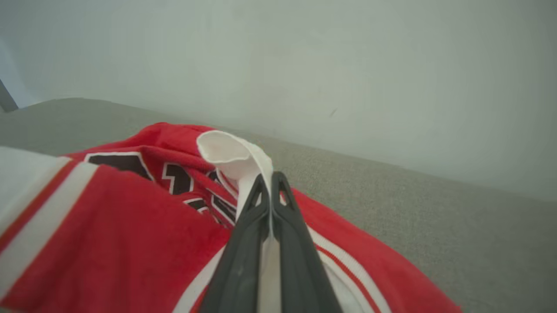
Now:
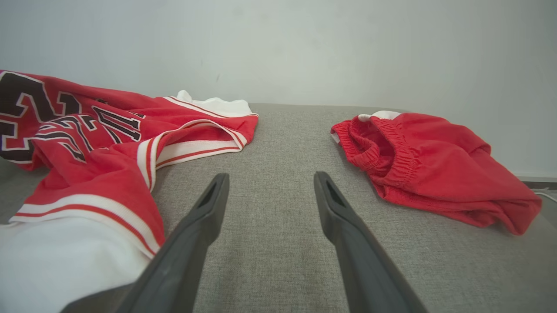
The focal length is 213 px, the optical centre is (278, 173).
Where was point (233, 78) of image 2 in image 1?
[354, 117]
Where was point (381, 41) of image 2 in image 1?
out of view
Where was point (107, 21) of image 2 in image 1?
[226, 33]
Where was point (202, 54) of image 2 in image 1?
[323, 84]
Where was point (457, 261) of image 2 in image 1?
out of view
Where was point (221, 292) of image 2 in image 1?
out of view
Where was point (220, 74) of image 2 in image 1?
[339, 110]
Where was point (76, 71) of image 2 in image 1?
[183, 80]
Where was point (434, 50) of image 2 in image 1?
out of view
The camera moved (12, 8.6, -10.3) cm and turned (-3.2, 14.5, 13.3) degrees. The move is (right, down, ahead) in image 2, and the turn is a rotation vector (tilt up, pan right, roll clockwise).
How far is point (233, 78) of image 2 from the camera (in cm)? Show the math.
Same point in image 1: (354, 117)
Lens distortion: small
Corrected for the turn = (354, 117) rotated by (3.2, -14.5, -13.3) degrees = (283, 98)
Disparity in x = 283 - 233 = 50 px
Pixels from centre = 283 - 278 = 5 px
Depth = (focal length × move right - pixels from centre × move ahead) / disparity = (213 × 12 - 5 × (-10.3)) / 50 = (2556 - (-51.5)) / 50 = 2607.5 / 50 = 52.1 cm
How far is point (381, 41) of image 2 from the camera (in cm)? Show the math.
Same point in image 1: out of view, so can't triangulate
Estimated depth ≈ 47.1 cm
